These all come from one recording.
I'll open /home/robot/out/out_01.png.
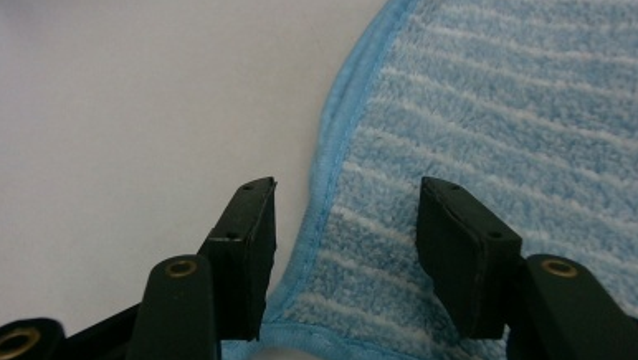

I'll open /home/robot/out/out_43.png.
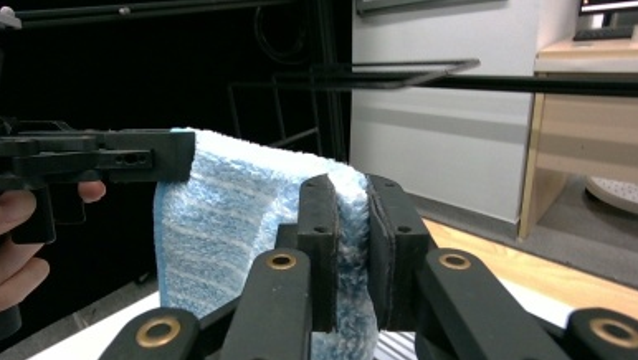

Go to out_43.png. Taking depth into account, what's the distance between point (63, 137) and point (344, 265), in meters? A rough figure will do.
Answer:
0.14 meters
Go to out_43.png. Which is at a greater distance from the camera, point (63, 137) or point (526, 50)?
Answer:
Point (526, 50)
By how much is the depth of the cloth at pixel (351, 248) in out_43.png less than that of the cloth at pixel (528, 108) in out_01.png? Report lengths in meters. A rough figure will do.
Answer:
0.03 meters
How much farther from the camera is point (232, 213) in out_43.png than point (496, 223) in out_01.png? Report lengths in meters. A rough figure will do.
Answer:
0.09 meters
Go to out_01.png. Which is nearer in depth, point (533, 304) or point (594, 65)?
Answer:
Point (533, 304)
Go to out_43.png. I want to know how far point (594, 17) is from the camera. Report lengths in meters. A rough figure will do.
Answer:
1.39 meters
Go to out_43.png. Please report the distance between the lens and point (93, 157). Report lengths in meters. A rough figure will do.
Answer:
0.16 meters
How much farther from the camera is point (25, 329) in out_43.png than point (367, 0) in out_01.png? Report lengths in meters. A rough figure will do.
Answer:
1.00 meters
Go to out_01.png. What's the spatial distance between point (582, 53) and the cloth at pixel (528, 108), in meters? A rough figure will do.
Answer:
0.04 meters
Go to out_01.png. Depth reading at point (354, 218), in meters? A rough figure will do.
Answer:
0.11 meters
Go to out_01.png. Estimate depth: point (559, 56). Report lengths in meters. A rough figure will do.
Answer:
0.14 meters
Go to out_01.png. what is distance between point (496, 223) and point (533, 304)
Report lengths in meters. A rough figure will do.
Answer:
0.02 meters
